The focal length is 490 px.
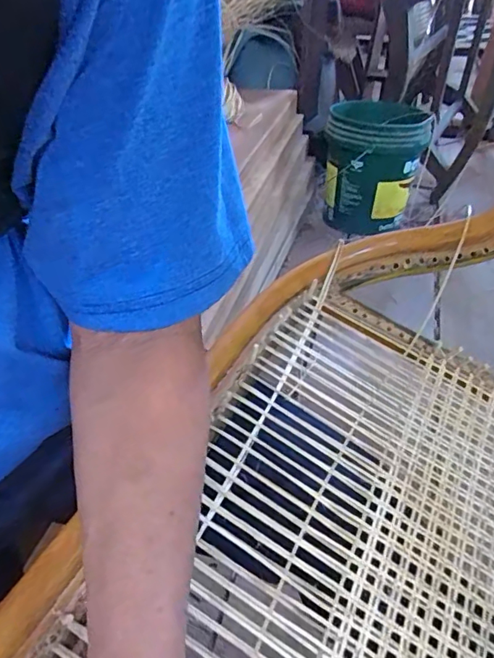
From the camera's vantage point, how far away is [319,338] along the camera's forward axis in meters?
0.486

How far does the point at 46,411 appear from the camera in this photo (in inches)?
12.06

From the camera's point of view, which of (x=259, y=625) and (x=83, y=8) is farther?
(x=259, y=625)

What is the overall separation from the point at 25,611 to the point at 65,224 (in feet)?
0.708

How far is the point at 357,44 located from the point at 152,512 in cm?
248.5

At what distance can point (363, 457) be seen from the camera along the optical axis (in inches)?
15.92

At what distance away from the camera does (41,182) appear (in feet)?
0.745

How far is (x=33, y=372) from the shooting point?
0.292 metres

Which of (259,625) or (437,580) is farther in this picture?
(437,580)

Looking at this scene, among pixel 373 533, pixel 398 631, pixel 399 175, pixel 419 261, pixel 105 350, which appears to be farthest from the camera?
pixel 399 175

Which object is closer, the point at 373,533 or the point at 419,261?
the point at 373,533

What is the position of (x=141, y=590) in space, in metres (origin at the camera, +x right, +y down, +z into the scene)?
(-0.047, 0.117, 0.218)

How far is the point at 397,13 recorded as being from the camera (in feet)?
4.926

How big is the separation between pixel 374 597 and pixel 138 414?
0.211 meters

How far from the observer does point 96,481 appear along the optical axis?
25.2 centimetres

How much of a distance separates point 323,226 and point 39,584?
1.486 metres

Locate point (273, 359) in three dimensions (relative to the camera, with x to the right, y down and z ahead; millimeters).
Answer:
(24, 29, 456)

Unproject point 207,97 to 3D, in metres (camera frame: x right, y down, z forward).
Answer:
(-0.019, -0.115, 0.241)

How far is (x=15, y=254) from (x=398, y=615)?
338 millimetres

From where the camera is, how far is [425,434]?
435 millimetres

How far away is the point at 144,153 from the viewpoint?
232 mm

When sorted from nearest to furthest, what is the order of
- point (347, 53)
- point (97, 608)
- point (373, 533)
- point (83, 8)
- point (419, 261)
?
1. point (83, 8)
2. point (97, 608)
3. point (373, 533)
4. point (419, 261)
5. point (347, 53)

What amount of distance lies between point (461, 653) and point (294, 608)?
11.8 centimetres
